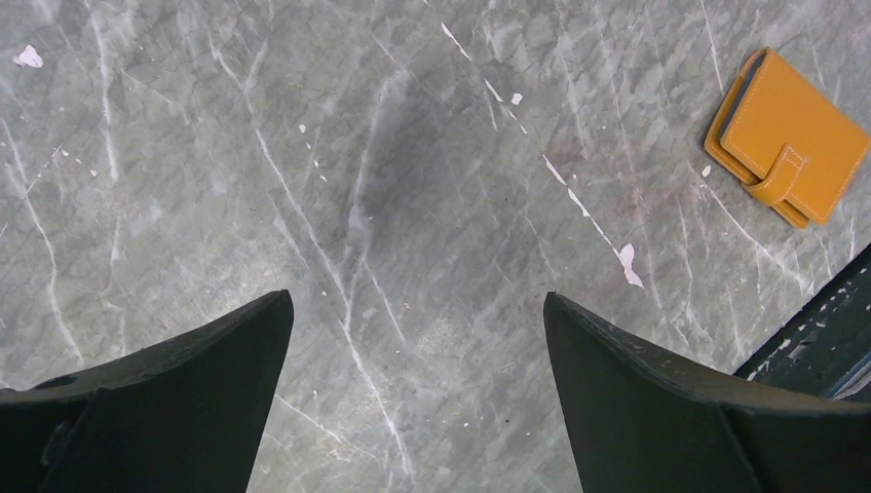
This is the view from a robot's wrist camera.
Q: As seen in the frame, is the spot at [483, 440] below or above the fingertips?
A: below
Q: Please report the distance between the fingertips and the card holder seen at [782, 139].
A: 0.282 m
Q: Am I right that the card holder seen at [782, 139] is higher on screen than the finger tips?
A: yes
